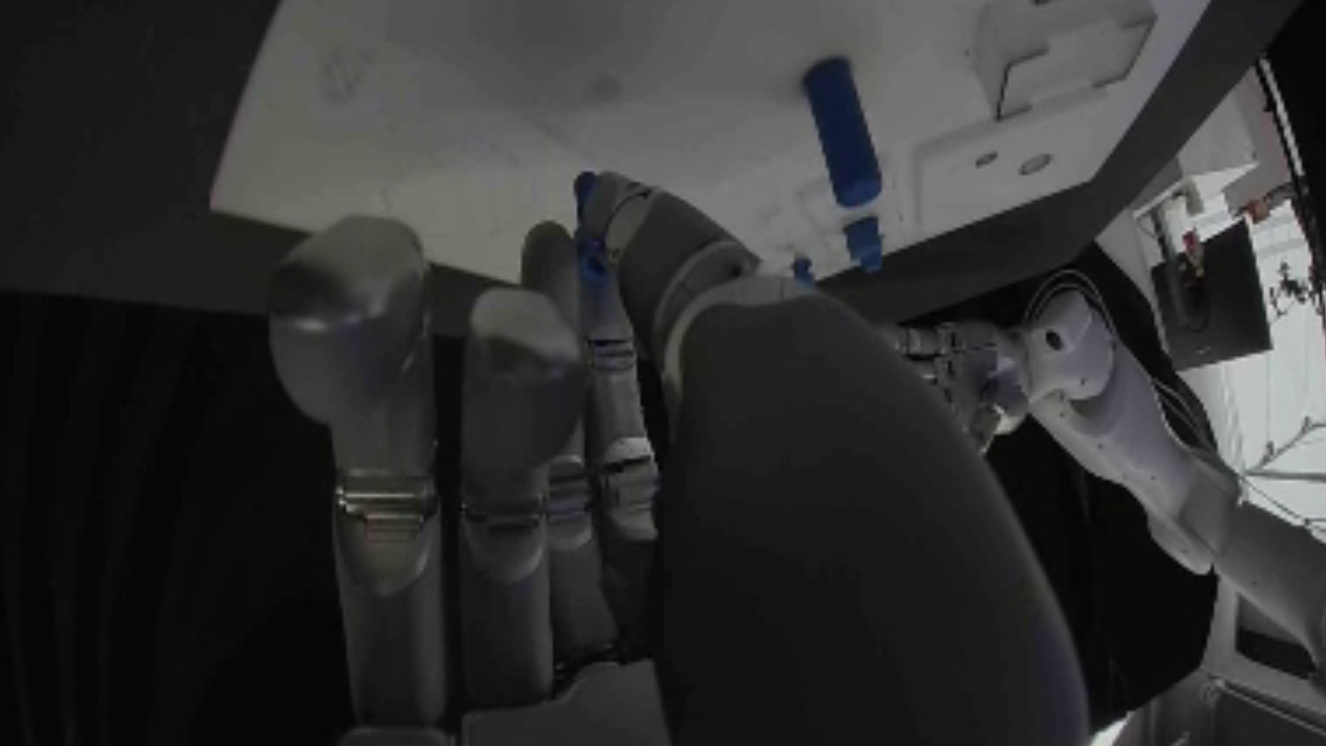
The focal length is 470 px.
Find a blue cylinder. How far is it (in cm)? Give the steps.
Pixel: (834, 96)
Opposite edges: (823, 61), (863, 203)
Span in the image = √((863 − 823)² + (203 − 61)²) = 148 px
True span ≈ 3.8 cm
Distance from the camera = focal length × true span ÷ span in the image = 470 × 3.8 ÷ 148 = 12.1 cm
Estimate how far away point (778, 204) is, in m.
0.228
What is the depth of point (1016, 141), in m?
0.208
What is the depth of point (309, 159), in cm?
11.6
